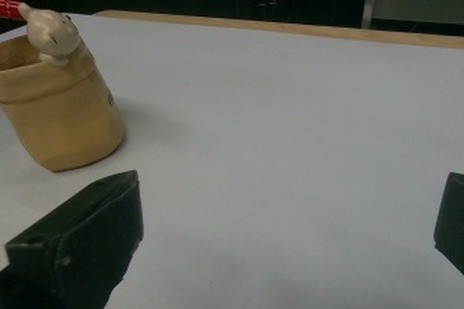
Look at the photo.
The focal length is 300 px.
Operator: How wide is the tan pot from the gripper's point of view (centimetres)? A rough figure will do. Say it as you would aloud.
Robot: seven centimetres
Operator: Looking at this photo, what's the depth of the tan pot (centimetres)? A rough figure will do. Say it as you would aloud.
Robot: nineteen centimetres
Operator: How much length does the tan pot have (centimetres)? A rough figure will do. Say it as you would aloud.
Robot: eleven centimetres
